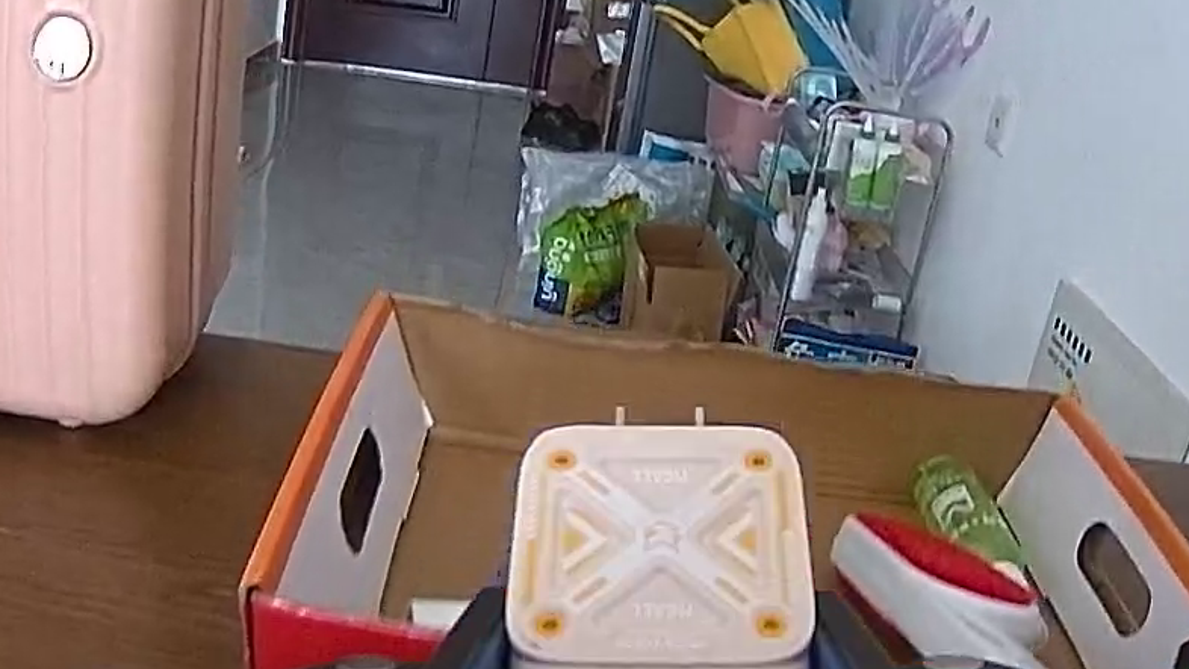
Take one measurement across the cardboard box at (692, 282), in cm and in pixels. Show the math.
Physical size ≈ 22.9 cm
Edges: (627, 276), (735, 287)
Size in pixels = sqrt((735 - 627)^2 + (287 - 276)^2) = 109 px
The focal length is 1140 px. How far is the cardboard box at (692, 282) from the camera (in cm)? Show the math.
Depth = focal length * physical size / size in pixels = 1140 * 22.9 / 109 = 239.5 cm
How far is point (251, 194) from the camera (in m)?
3.06
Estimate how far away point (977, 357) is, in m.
1.80
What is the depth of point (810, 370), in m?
0.52
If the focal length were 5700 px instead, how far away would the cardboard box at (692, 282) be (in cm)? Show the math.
Depth = focal length * physical size / size in pixels = 5700 * 22.9 / 109 = 1197.5 cm
